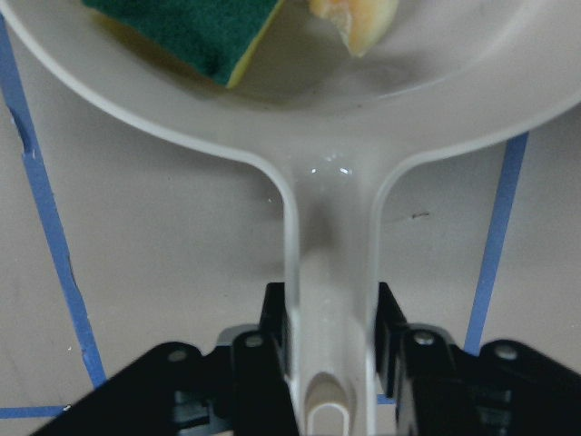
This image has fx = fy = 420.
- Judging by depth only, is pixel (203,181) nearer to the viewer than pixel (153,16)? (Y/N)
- N
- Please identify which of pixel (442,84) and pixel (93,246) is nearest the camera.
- I'd say pixel (442,84).
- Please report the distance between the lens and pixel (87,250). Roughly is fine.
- Depth: 9 inches.
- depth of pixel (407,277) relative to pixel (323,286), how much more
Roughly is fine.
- I'd say 3 inches.
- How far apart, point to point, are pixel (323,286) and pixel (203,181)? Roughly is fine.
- approx 4 inches
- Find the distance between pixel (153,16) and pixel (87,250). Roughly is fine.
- Close to 5 inches.
